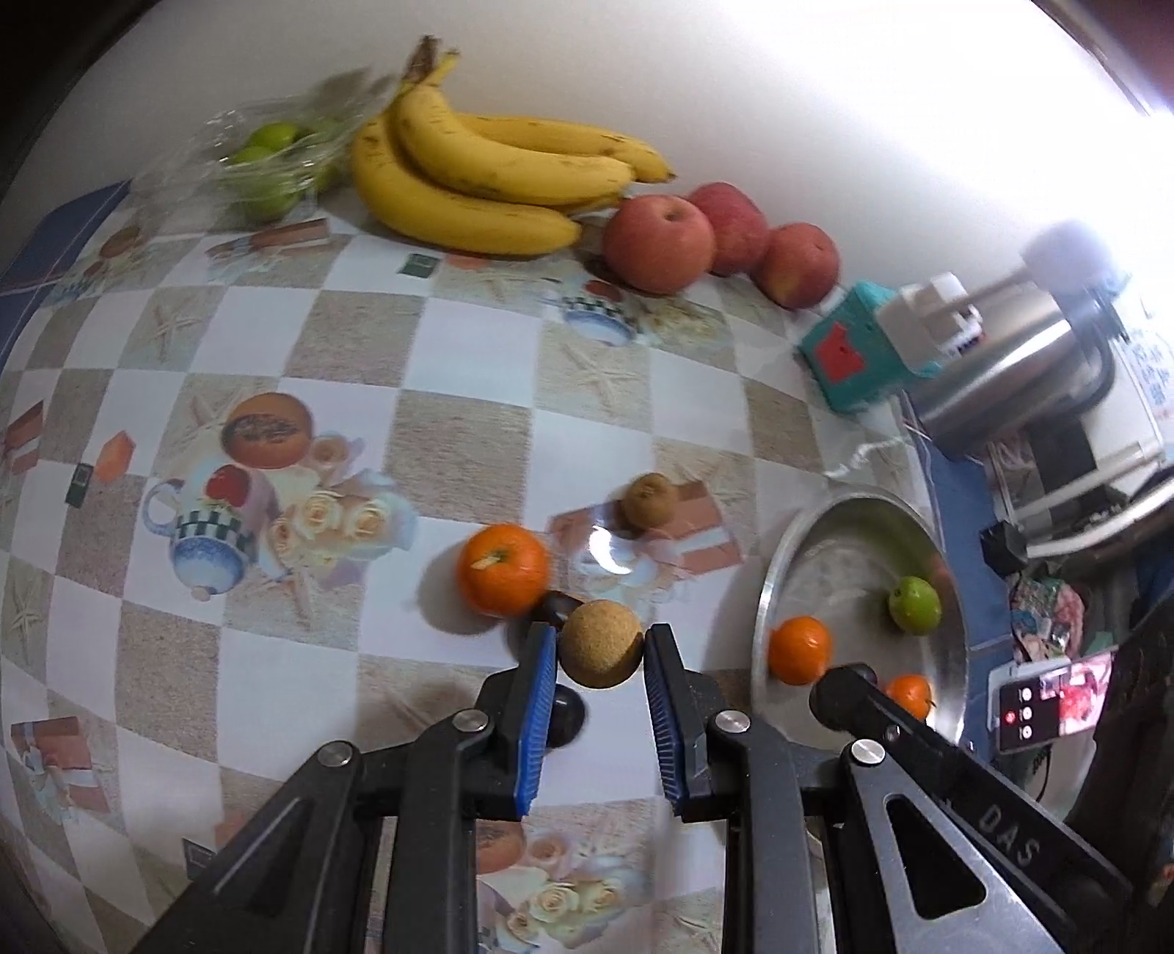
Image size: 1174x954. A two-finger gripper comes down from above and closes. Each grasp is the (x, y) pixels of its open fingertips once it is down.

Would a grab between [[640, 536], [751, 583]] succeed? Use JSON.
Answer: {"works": false, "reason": "finger_hits_object"}

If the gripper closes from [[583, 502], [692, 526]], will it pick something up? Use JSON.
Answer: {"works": true}

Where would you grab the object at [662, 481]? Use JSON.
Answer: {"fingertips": [[612, 470], [670, 547]]}

